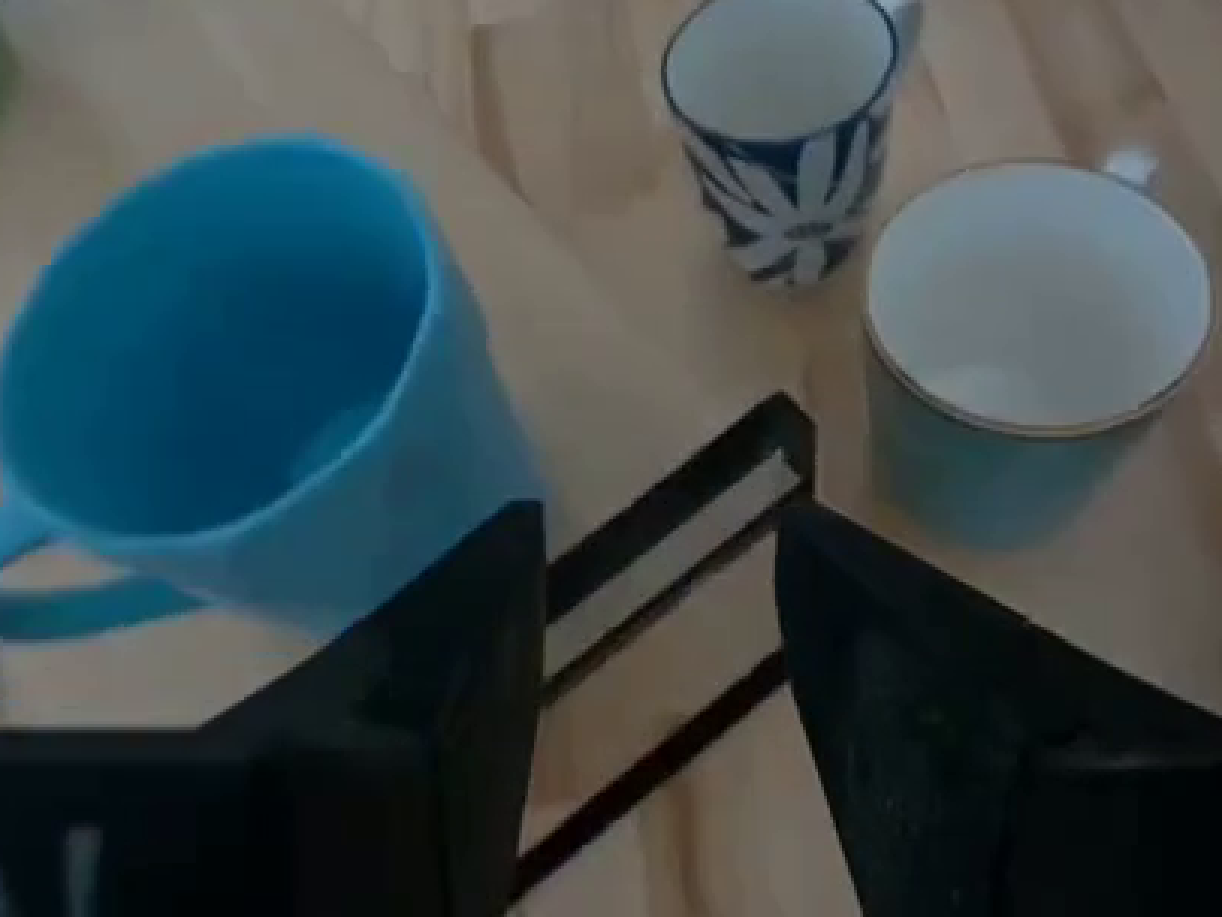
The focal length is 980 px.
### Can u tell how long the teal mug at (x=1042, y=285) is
0.121 metres

